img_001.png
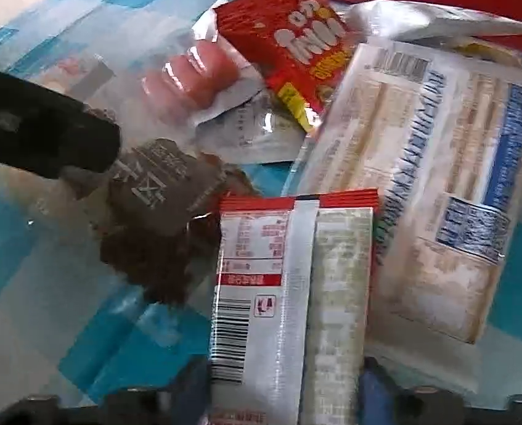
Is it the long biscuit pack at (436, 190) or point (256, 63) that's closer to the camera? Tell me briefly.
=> The long biscuit pack at (436, 190).
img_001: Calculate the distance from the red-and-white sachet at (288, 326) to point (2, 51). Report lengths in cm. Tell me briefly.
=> roughly 31.5 cm
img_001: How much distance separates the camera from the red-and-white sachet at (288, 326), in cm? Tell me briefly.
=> The camera is 12.0 cm from the red-and-white sachet at (288, 326).
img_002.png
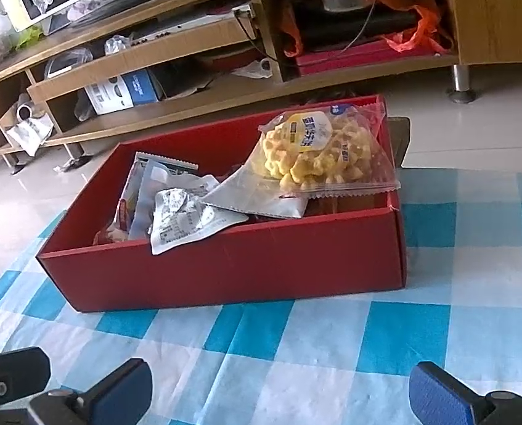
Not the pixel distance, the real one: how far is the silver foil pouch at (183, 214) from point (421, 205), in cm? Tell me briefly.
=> It's about 19.5 cm.
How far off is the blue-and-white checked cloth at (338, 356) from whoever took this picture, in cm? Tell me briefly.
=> Roughly 27.7 cm from the viewpoint.
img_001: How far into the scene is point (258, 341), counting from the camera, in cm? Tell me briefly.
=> Close to 12.1 cm.
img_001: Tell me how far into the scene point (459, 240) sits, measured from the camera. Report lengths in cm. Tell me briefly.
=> I'd estimate 13.5 cm.
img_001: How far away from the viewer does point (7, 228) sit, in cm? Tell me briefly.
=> About 21.8 cm.
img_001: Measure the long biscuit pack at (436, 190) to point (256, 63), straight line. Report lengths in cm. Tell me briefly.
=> Roughly 9.2 cm.
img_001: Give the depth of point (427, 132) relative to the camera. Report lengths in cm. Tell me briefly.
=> Maybe 14.9 cm.
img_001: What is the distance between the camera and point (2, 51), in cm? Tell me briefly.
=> Depth: 29.9 cm.
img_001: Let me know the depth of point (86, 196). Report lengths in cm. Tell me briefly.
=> Around 15.3 cm.
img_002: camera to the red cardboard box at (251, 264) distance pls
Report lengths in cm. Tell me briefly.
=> Depth: 30.9 cm.
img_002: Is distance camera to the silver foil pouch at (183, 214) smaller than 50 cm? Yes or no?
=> yes
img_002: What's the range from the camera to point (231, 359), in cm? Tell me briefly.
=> Estimated at 29.9 cm.
